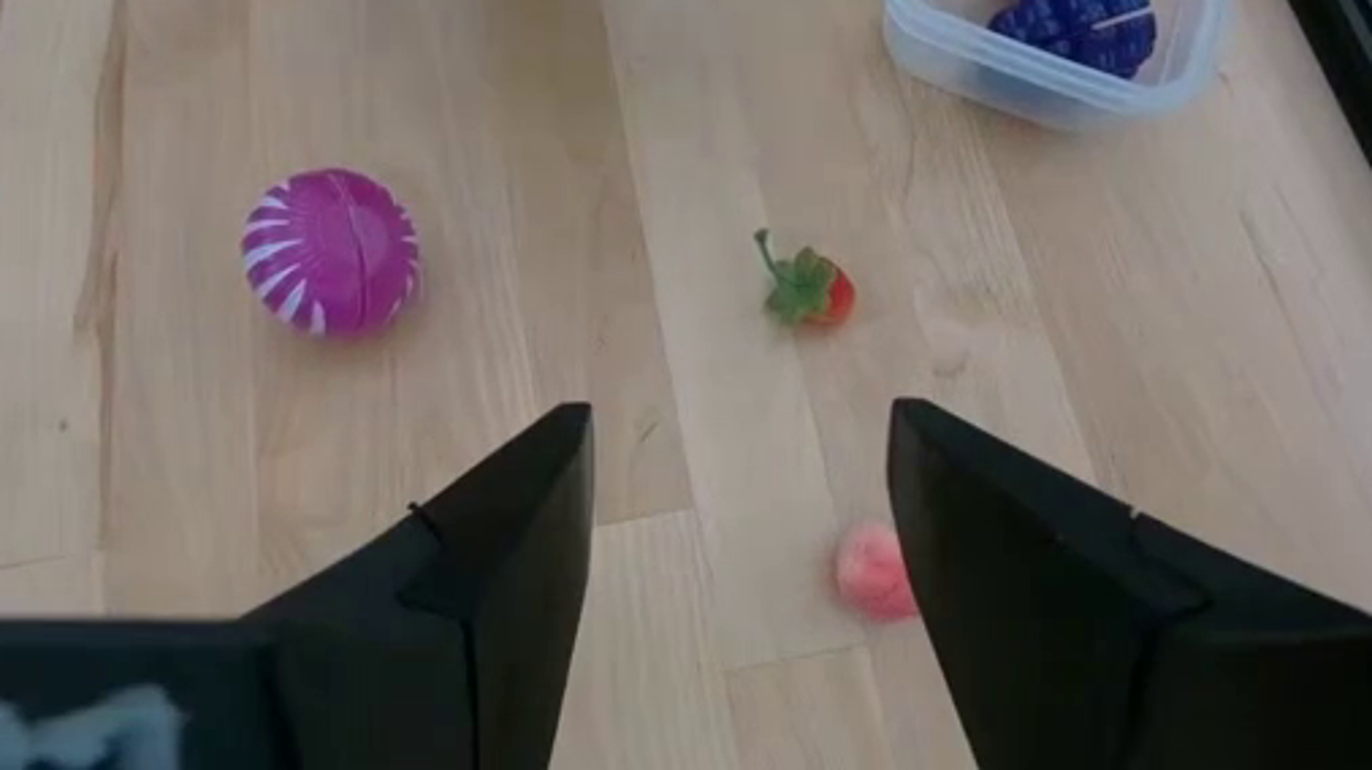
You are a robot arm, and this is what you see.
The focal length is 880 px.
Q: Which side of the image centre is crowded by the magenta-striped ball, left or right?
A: Left.
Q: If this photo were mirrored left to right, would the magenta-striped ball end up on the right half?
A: Yes.
